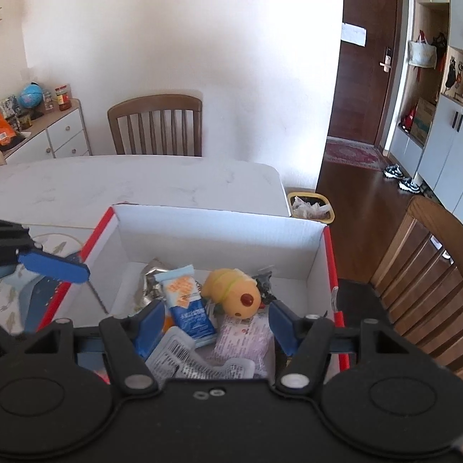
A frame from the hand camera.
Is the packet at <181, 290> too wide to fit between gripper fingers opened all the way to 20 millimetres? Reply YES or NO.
YES
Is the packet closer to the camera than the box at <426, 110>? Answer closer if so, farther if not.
closer
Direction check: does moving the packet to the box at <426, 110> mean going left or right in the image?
right
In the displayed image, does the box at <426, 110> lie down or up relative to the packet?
up
